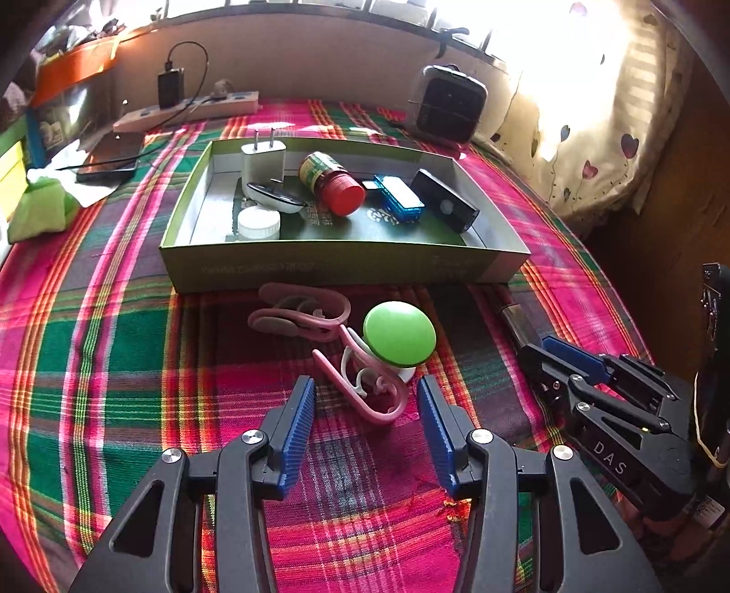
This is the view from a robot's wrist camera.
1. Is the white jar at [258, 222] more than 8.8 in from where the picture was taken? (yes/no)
no
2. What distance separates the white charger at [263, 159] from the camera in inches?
about 7.0 in
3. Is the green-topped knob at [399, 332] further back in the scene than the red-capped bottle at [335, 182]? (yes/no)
no
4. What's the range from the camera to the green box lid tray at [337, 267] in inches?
about 6.0 in
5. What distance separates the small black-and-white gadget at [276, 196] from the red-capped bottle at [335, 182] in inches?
about 1.7 in
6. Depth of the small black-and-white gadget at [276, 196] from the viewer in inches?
about 6.6 in
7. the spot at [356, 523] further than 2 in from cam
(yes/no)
yes
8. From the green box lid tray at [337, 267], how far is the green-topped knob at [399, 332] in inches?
about 2.1 in
